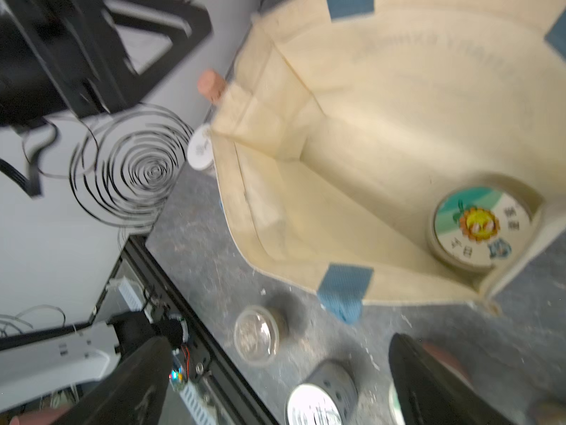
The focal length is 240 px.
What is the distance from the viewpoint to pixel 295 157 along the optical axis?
1.451ft

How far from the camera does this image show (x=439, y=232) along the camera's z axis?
0.26 m

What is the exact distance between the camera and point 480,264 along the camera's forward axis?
0.768 ft

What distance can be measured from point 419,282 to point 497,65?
188 millimetres

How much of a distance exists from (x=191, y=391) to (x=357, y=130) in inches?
22.05

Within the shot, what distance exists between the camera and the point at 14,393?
28.4cm

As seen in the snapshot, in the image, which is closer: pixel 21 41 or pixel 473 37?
pixel 21 41

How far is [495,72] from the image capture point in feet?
0.70

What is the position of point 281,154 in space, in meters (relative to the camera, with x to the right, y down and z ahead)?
(-0.003, -0.092, 0.404)

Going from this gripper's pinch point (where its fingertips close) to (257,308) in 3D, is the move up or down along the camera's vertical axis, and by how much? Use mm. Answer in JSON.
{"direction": "down", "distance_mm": 93}

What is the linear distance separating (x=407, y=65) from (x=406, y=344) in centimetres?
26.1

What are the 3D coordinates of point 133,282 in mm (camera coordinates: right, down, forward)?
(-393, 172, 618)

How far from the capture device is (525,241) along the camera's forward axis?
22.1cm

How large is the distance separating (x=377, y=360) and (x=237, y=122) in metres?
0.36

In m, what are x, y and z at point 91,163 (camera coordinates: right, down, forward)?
(-0.433, -0.104, 0.528)

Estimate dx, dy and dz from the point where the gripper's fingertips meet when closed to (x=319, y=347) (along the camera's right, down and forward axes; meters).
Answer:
(0.058, 0.149, 0.281)

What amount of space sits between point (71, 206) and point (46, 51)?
1.817 ft

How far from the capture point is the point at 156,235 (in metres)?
0.62

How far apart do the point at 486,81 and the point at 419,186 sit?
144 millimetres

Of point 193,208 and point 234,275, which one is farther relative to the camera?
point 193,208

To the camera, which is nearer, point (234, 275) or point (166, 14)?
point (166, 14)

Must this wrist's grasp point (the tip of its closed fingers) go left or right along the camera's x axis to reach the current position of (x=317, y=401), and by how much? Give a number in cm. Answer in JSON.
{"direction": "right", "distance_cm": 4.2}

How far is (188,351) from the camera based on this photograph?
482 millimetres

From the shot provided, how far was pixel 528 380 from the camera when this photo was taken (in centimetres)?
26.5

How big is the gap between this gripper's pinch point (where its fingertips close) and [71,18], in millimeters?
180

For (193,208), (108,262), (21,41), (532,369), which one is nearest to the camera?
(21,41)

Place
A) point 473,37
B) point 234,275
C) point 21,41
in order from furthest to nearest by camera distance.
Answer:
point 234,275 → point 473,37 → point 21,41
